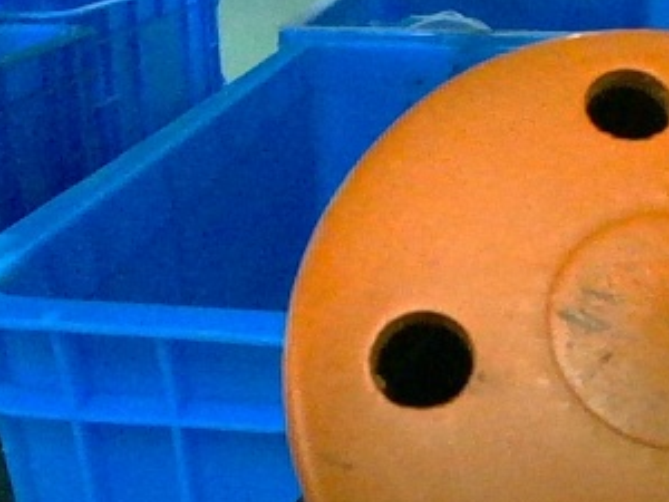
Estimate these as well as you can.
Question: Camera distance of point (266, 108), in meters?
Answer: approx. 0.517 m

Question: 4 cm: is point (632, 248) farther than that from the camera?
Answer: yes

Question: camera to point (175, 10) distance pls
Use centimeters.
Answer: approx. 94.1 cm

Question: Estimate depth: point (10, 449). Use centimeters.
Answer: approx. 25.9 cm

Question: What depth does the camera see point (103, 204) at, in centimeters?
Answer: approx. 31.9 cm

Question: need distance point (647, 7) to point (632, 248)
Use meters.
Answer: approx. 1.003 m

